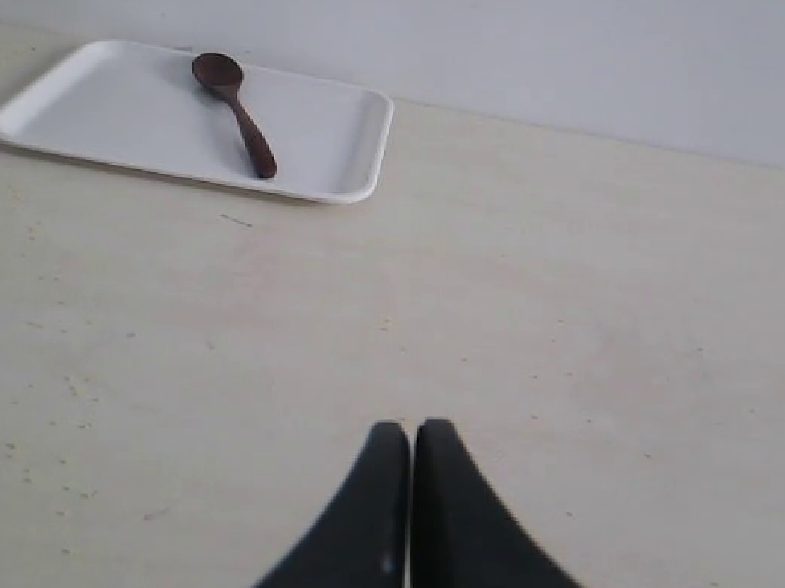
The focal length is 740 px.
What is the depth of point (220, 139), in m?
0.548
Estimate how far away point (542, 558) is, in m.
0.079
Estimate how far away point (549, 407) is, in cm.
38.5
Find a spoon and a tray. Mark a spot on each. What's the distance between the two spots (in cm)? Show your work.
Spoon: pixel (218, 71), depth ~ 62.3 cm
Tray: pixel (121, 103), depth ~ 56.9 cm
Gap across the image ~ 7.0 cm
Depth gap = 62.3 - 56.9 = 5.4 cm
Straight-line distance = sqrt(gap across the image**2 + depth gap**2) = sqrt(7.0**2 + 5.4**2) = 8.8 cm
